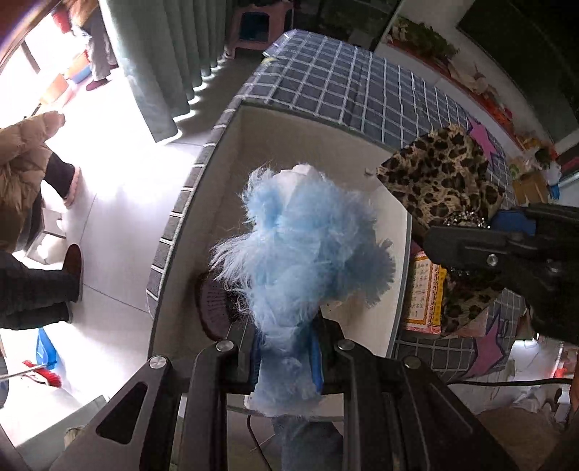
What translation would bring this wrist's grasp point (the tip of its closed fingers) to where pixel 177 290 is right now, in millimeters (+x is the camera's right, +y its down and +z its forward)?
(-97, 5, 53)

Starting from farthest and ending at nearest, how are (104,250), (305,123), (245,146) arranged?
(104,250)
(245,146)
(305,123)

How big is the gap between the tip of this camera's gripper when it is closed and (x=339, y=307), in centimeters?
15.3

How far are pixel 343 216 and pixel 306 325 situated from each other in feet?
0.150

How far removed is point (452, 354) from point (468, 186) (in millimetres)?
354

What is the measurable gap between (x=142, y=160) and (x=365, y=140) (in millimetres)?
990

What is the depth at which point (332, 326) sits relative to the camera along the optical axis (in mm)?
90

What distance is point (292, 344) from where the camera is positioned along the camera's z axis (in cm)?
8.3

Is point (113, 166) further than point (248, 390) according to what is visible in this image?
Yes

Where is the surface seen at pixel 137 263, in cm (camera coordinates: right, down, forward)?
(-58.3, 6.7, 74.6)

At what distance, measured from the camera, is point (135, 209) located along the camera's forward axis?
2.553 ft

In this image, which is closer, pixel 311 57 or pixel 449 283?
pixel 449 283

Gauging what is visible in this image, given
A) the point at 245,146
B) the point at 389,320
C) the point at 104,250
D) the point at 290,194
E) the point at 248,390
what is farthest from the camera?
the point at 104,250

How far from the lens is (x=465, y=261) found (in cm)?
6.8

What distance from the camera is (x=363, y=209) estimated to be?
0.087 meters

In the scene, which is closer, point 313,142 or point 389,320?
point 389,320

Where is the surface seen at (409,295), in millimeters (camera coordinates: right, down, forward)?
(118, 46, 184)

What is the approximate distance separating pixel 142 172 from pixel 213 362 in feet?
3.376

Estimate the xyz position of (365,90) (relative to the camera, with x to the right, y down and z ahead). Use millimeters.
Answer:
(168, -323, 356)

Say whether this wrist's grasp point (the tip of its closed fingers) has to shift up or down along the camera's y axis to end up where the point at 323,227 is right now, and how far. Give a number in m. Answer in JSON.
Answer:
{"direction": "up", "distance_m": 0.042}

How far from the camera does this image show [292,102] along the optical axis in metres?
0.319

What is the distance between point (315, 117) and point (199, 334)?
27.1cm

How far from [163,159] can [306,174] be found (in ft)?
3.244

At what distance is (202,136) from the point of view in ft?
2.897

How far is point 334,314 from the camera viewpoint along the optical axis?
259 millimetres

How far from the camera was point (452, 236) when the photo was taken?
75 millimetres

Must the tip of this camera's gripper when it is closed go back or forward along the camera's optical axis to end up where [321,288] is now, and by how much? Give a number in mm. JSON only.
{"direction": "back", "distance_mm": 48}
